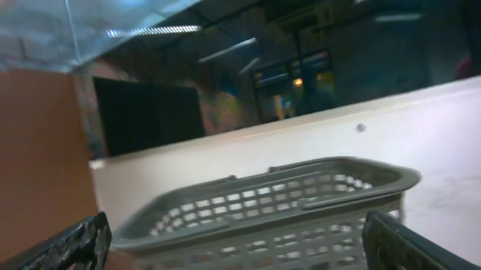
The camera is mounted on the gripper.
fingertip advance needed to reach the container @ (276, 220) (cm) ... 14.8
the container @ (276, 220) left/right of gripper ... right
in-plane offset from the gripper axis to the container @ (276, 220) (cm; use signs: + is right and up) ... 4.4, -14.1
